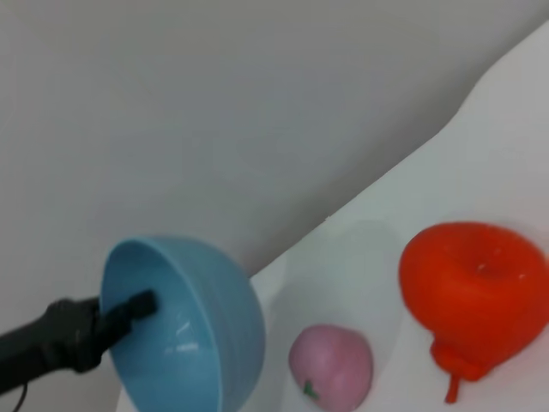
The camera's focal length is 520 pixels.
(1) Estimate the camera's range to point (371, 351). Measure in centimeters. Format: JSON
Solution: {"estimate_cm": 39}
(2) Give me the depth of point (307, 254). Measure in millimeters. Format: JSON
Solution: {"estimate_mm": 528}
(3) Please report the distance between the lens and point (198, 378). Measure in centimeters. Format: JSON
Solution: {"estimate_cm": 44}
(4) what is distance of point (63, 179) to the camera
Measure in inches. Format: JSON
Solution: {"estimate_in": 21}
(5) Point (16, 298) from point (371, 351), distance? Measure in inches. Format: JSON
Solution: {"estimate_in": 22}
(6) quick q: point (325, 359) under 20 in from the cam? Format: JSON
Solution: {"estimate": true}
